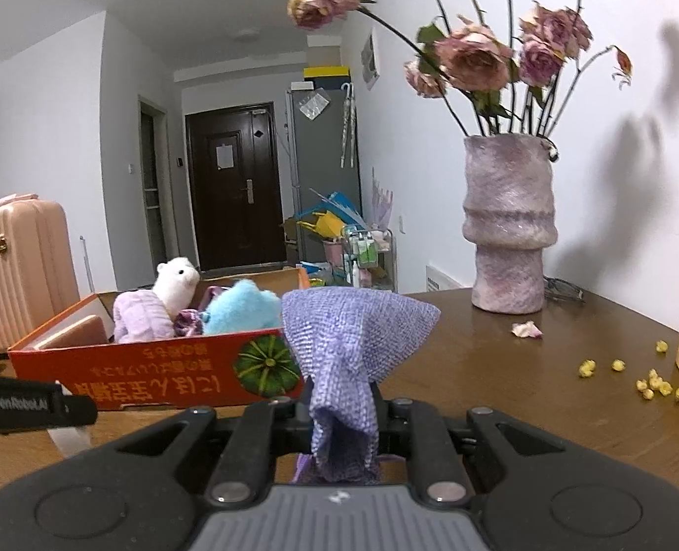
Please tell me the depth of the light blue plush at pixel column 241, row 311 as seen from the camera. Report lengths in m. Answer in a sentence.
Relative to the camera, the light blue plush at pixel column 241, row 311 sits at a depth of 0.34 m.
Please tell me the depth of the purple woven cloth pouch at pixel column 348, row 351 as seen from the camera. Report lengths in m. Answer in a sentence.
Relative to the camera, the purple woven cloth pouch at pixel column 348, row 351 sits at a depth of 0.10 m.
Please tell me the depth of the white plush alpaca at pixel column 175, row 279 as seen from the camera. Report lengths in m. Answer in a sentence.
Relative to the camera, the white plush alpaca at pixel column 175, row 279 sits at a depth of 0.43 m.
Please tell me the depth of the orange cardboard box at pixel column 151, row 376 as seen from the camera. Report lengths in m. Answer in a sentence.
Relative to the camera, the orange cardboard box at pixel column 151, row 376 sits at a depth of 0.28 m.
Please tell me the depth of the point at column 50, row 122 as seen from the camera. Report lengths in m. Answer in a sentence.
Relative to the camera, the point at column 50, row 122 sits at a depth of 2.04 m.
